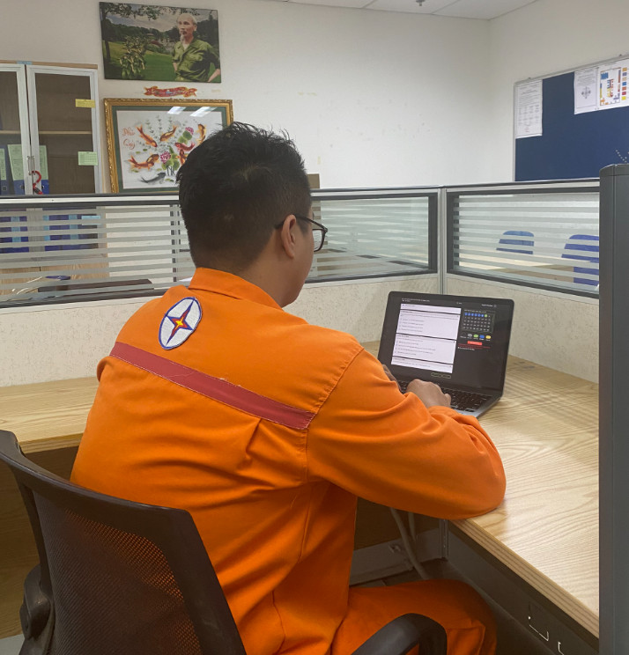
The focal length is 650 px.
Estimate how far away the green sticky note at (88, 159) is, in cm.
444.5
